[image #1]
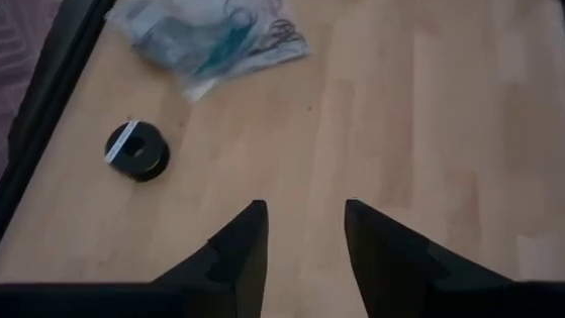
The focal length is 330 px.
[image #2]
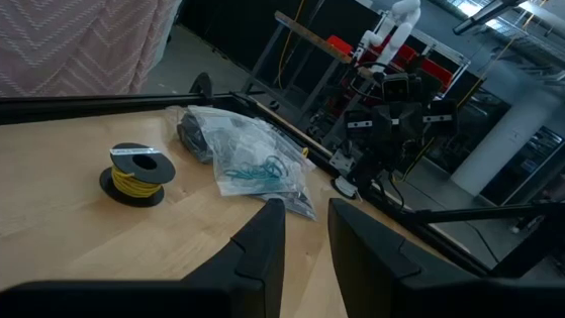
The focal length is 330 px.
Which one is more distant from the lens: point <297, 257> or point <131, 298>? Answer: Point <297, 257>
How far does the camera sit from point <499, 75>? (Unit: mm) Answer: 5131mm
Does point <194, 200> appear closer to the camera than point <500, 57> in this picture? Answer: Yes
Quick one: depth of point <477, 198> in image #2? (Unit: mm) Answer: 5414mm
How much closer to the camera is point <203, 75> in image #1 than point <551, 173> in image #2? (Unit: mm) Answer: 4606mm
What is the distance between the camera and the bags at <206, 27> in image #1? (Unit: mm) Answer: 465mm
